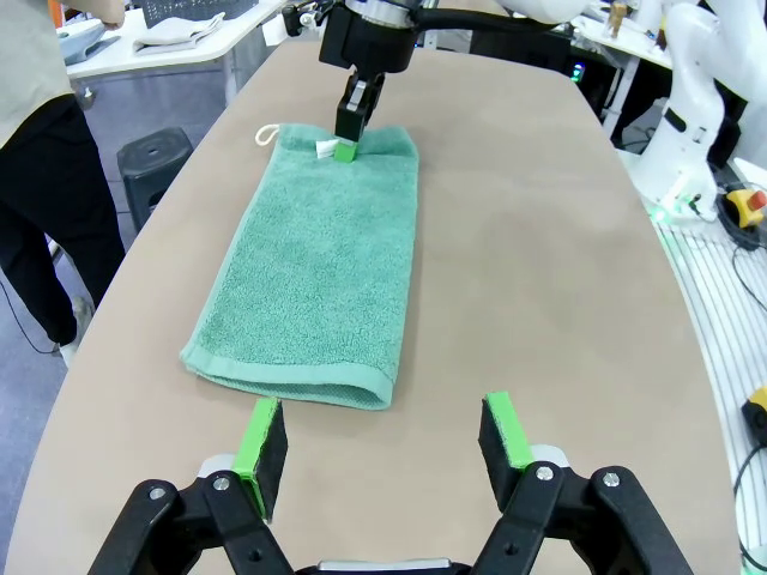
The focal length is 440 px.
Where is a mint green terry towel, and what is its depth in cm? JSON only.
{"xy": [302, 320], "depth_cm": 35.8}
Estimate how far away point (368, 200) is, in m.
0.456
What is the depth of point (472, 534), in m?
0.260
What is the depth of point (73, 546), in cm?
22.0
